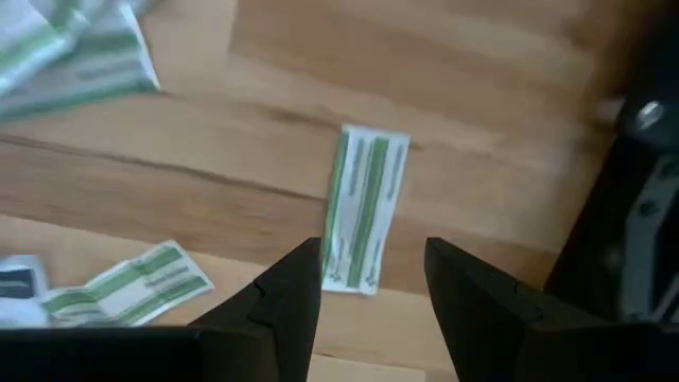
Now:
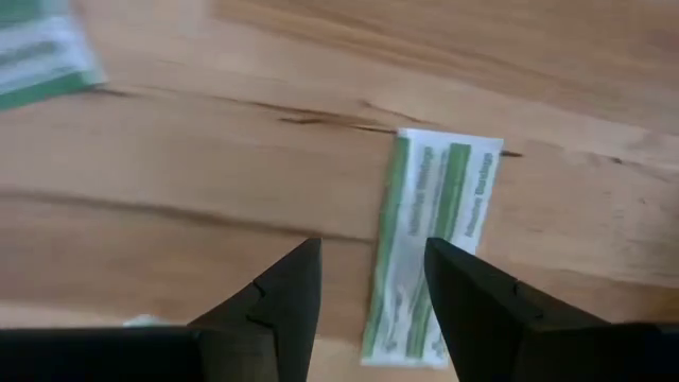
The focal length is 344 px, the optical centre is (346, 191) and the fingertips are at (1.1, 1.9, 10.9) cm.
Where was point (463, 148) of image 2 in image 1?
[384, 140]
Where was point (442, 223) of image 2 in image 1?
[370, 190]
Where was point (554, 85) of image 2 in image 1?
[443, 104]
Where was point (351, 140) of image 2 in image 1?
[310, 132]
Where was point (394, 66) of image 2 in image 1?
[343, 87]
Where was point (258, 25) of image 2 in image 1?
[258, 59]
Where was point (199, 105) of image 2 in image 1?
[216, 105]
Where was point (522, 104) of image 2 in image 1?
[422, 114]
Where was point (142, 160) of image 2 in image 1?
[178, 137]
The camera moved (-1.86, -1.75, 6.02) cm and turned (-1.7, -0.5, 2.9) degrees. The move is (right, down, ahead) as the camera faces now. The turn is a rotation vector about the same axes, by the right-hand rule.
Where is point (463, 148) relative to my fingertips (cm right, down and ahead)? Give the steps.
Match in image 1: (384, 140)
Lens distortion: small
Corrected for the turn = (384, 140) rotated by (1.7, 0.5, -2.9) degrees = (384, 128)
Disparity in x = 384 - 463 = -79 px
Pixels from centre = 384 - 346 = 38 px
Depth = (focal length * move right - pixels from centre * move ahead) / disparity = (344 * (-1.86) - 38 * 6.02) / (-79) = (-639.84 - 228.76) / (-79) = -868.6 / (-79) = 11.0 cm
Right of the camera = (x - centre x) * depth / focal length = (463 - 346) * 11.0 / 344 = 3.7 cm
Down from the camera = (y - centre y) * depth / focal length = (148 - 191) * 11.0 / 344 = -1.4 cm
From the fingertips = (right, down, depth) - fingertips = (3.7, -1.4, 11.0) - (1.1, 1.9, 10.9) = (2.6, -3.3, 0.1) cm
Between the fingers? no
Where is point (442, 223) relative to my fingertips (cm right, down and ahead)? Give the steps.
Match in image 1: (370, 190)
Lens distortion: small
Corrected for the turn = (370, 190) rotated by (1.7, 0.5, -2.9) degrees = (373, 178)
Disparity in x = 373 - 442 = -69 px
Pixels from centre = 373 - 346 = 27 px
Depth = (focal length * move right - pixels from centre * move ahead) / disparity = (344 * (-1.86) - 27 * 6.02) / (-69) = (-639.84 - 162.54) / (-69) = -802.38 / (-69) = 11.6 cm
Right of the camera = (x - centre x) * depth / focal length = (442 - 346) * 11.6 / 344 = 3.2 cm
Down from the camera = (y - centre y) * depth / focal length = (223 - 191) * 11.6 / 344 = 1.1 cm
From the fingertips = (right, down, depth) - fingertips = (3.2, 1.1, 11.6) - (1.1, 1.9, 10.9) = (2.1, -0.8, 0.7) cm
Between the fingers? maybe
